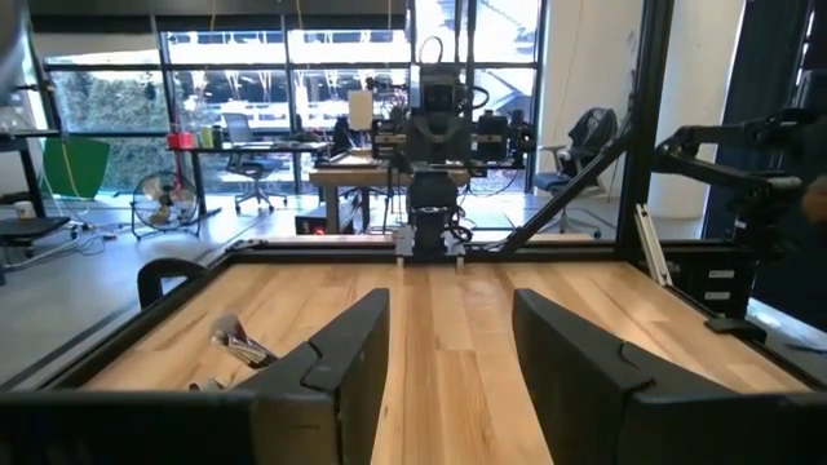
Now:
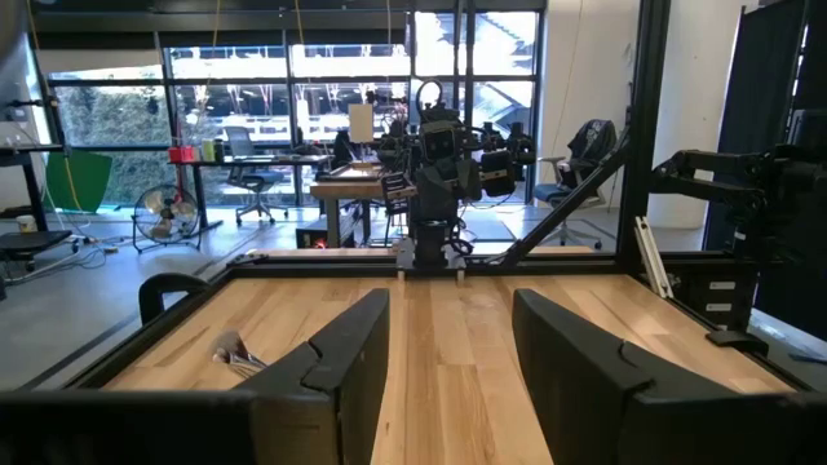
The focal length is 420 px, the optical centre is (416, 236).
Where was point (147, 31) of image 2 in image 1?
[144, 15]
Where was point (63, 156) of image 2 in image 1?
[61, 142]
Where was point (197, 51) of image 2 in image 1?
[194, 35]
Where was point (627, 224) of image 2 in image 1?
[627, 212]
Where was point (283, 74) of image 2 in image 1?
[282, 60]
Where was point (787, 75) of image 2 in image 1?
[791, 68]
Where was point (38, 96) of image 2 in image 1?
[33, 80]
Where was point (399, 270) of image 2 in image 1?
[399, 256]
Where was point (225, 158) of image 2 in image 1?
[224, 144]
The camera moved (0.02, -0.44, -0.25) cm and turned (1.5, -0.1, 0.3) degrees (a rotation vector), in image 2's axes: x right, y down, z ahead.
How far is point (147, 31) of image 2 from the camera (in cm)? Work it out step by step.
Match in image 1: (144, 15)
Lens distortion: small
Corrected for the turn = (144, 15) rotated by (-1.5, 0.1, -0.3) degrees = (148, 30)
Disparity in x = 148 − 147 = 1 px, too small to triangulate
Depth ≈ 378.4 cm
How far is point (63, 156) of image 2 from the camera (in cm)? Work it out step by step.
Match in image 1: (61, 142)
Lens distortion: small
Corrected for the turn = (61, 142) rotated by (-1.5, 0.1, -0.3) degrees = (64, 155)
Disparity in x = 64 − 63 = 1 px, too small to triangulate
Depth ≈ 365.0 cm
